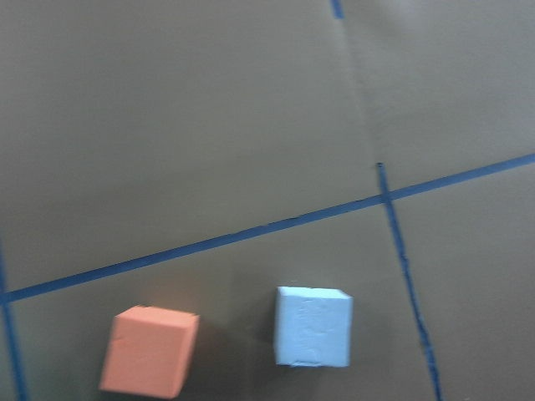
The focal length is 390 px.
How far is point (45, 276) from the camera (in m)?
0.387
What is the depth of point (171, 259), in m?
0.396
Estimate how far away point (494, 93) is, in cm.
43.6
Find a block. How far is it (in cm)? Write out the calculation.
Pixel: (313, 319)
Edge pixels: (275, 325), (349, 329)
Span in pixels = √((349 − 275)² + (329 − 325)²) = 74 px
Actual span ≈ 6.5 cm
Distance from the camera = focal length × actual span / span in pixels = 390 × 6.5 / 74 = 34.3 cm
